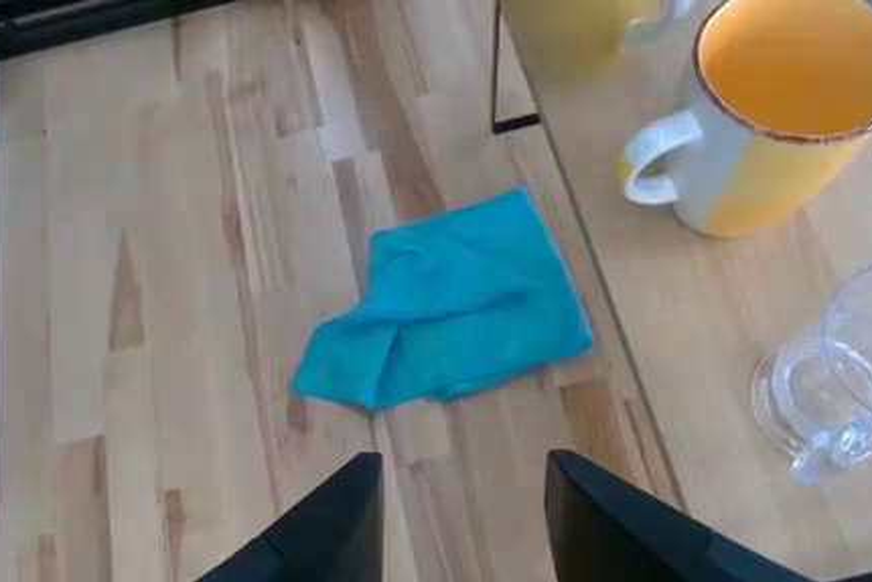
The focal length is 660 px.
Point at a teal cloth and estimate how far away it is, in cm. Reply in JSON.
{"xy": [467, 315], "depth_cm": 51.2}
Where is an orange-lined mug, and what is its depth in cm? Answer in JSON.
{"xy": [795, 74], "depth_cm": 31.1}
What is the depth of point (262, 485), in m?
0.499
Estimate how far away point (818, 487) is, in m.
0.319
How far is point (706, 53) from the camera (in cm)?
30.5
